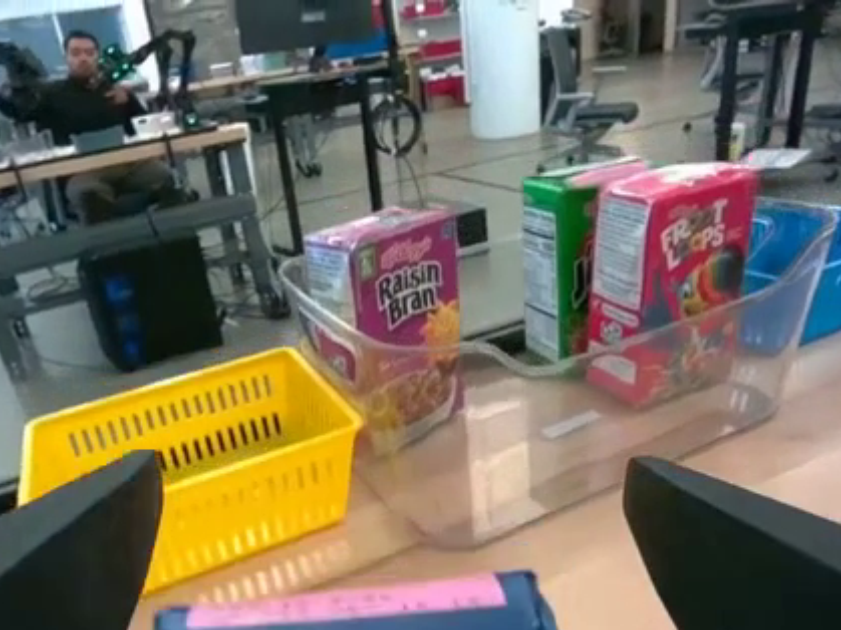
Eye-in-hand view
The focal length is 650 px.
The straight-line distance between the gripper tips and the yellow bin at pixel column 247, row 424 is 29 centimeters.
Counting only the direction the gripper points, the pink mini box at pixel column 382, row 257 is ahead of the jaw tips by 23 centimeters.
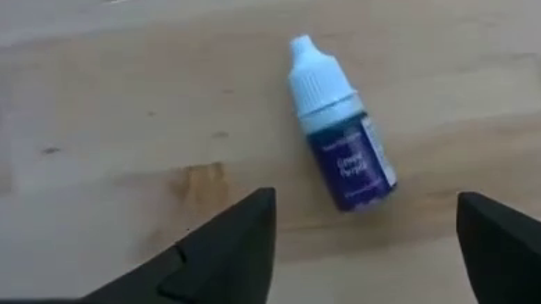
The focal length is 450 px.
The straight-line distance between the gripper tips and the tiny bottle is 2 centimeters.
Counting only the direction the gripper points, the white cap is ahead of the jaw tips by 2 centimeters.
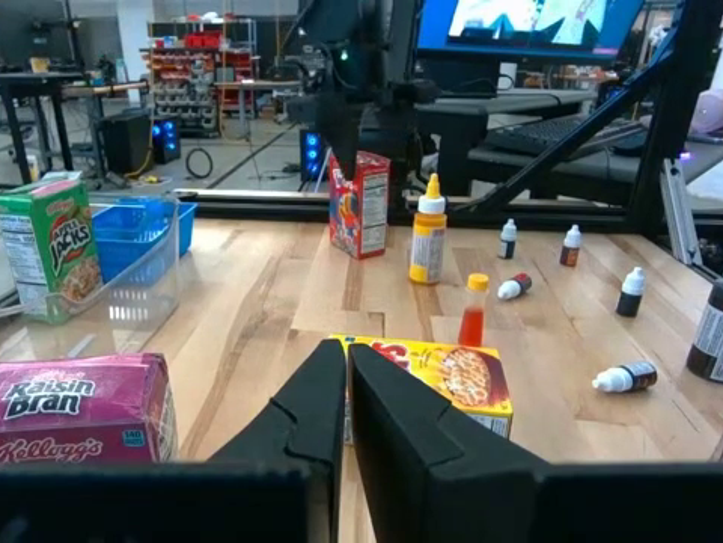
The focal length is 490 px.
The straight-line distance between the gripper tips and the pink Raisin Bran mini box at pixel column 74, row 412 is 12 centimeters.
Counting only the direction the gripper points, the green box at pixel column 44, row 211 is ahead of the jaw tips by 34 centimeters.
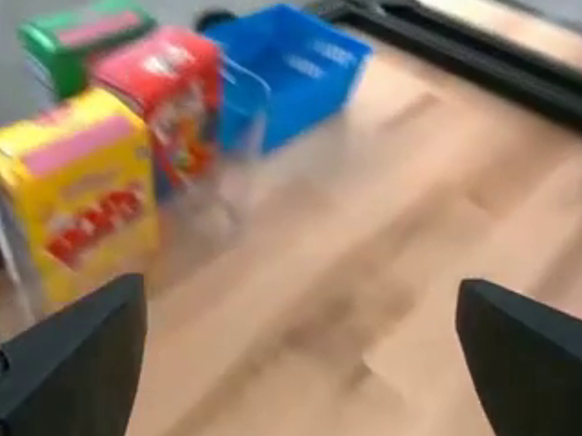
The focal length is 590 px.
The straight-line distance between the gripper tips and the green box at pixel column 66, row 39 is 29 centimeters.
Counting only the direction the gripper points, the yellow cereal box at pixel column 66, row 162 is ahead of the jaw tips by 16 centimeters.
